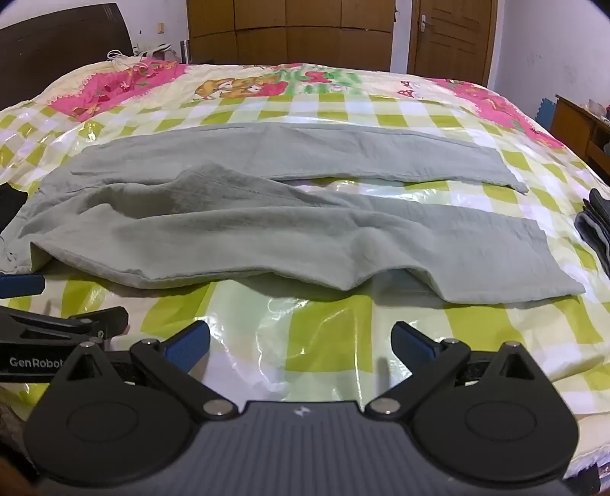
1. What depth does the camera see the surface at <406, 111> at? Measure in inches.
19.9 inches
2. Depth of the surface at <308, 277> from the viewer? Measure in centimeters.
19.4 centimeters
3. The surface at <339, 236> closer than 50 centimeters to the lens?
yep
